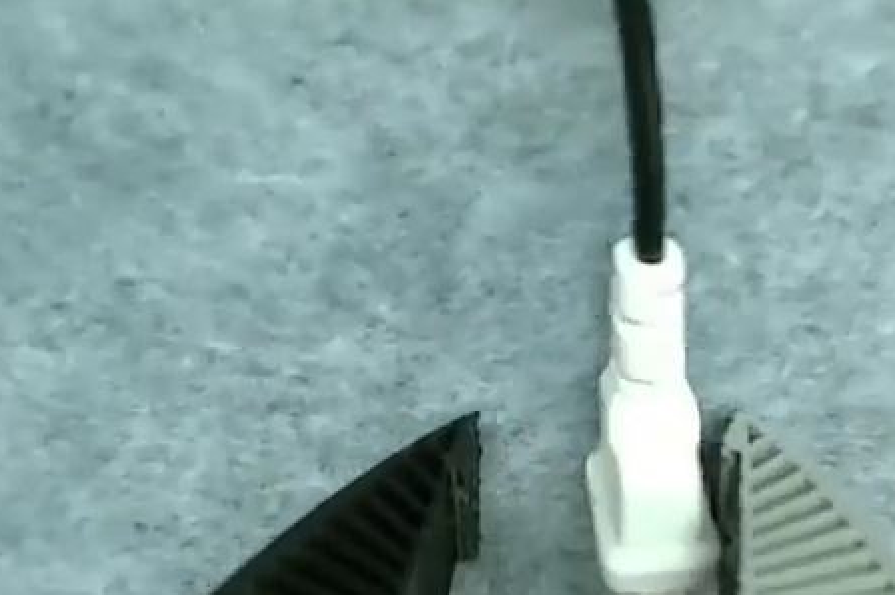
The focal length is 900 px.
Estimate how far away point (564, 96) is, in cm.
9.8
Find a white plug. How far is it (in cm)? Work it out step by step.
Position in the image: (652, 520)
Edges: (597, 448), (700, 436)
Size in pixels = √((700 − 597)² + (448 − 436)²) = 104 px
True size ≈ 1.3 cm
Distance from the camera = focal length × true size ÷ size in pixels = 900 × 1.3 ÷ 104 = 11.2 cm
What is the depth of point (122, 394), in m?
0.116
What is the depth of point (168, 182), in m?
0.102
